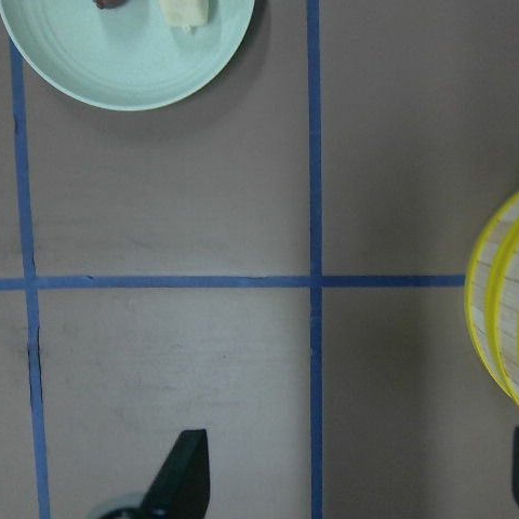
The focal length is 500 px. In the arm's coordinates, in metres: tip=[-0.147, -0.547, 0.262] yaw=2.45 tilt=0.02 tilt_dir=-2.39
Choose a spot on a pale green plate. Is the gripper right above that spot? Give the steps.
Pale green plate: at (117, 58)
Spot straight below the gripper: (332, 302)
Gap right in the image ≈ -0.172 m
Gap up in the image ≈ 0.203 m
Image right, in the arm's axes = (cos(yaw), sin(yaw)) = (cos(2.45), sin(2.45)) = (-0.770, 0.638)
Image up, in the arm's axes = (-sin(yaw), cos(yaw)) = (-0.638, -0.770)
Move = gap right × image right + gap up × image up = -0.172 × (-0.770, 0.638) + 0.203 × (-0.638, -0.770) = (0.003, -0.266) m
Target = tip + move = (-0.147, -0.547) + (0.003, -0.266) = (-0.144, -0.813) m
Length of the move = √(0.003² + (-0.266)²) = 0.266 m
Lined up (within 0.02 m)? 0.266 ≥ 0.02, so no
